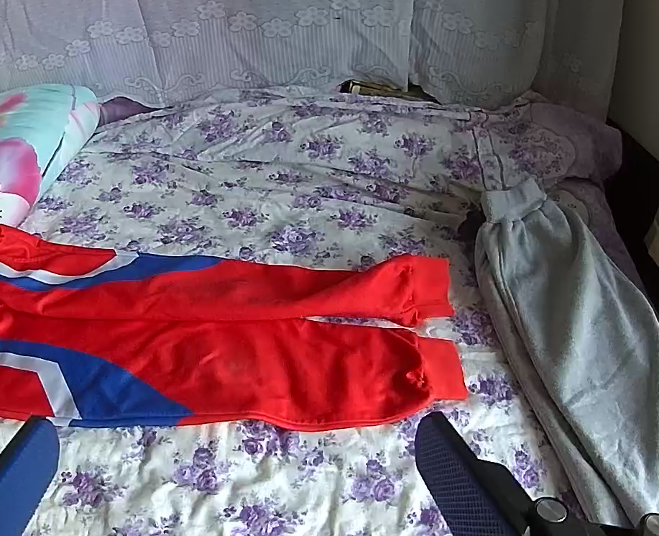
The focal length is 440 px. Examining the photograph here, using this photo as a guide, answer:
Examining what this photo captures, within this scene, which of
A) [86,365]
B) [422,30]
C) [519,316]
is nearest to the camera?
[86,365]

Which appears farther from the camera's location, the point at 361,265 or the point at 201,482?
the point at 361,265

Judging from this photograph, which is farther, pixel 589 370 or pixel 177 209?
pixel 177 209

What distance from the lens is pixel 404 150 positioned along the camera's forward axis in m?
0.70

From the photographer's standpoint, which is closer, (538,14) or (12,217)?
(12,217)

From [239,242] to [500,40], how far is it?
1.845ft

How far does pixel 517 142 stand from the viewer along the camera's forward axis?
0.68 m

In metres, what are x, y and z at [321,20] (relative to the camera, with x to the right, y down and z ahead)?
(0.005, -0.397, 0.637)

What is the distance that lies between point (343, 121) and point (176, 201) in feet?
0.96

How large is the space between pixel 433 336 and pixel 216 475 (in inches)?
11.28

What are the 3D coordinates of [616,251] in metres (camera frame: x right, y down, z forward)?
(0.471, -0.033, 0.609)

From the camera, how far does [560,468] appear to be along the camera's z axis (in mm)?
384

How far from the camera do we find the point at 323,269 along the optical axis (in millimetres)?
563

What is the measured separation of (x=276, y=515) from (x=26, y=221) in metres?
0.56

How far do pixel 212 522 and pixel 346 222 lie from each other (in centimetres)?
43.9

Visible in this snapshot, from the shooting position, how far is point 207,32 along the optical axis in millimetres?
668

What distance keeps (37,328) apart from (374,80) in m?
0.64

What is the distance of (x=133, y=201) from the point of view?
0.64 metres

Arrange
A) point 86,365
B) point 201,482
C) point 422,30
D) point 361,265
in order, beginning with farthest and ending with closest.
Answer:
point 422,30
point 361,265
point 86,365
point 201,482

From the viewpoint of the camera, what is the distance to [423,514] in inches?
13.60

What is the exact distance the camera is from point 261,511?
0.33m

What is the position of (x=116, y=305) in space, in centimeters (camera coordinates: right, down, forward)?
(-23.5, 4.1, 45.0)

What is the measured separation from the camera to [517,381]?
46.7cm
